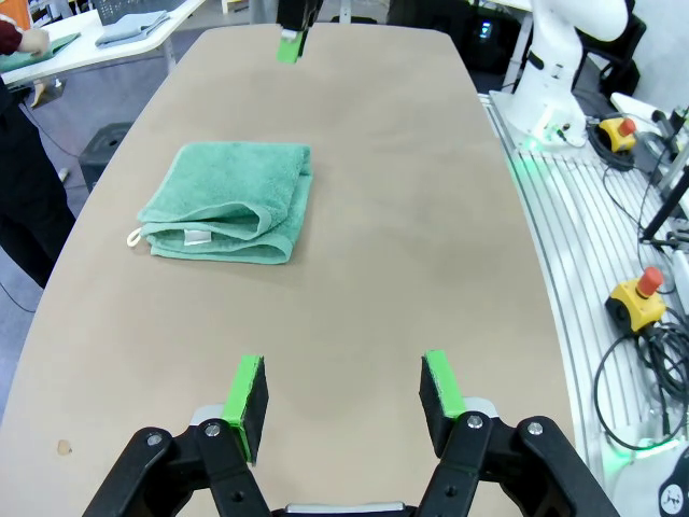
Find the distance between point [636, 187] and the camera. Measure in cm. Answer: Estimated at 74.1 centimetres.
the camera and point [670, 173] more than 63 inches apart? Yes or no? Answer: no
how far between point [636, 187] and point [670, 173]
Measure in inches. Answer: My estimate is 4.4 inches.
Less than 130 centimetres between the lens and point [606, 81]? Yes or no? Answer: no
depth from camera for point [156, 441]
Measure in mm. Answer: Its depth is about 90 millimetres.
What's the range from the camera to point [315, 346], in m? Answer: Roughly 0.362 metres.
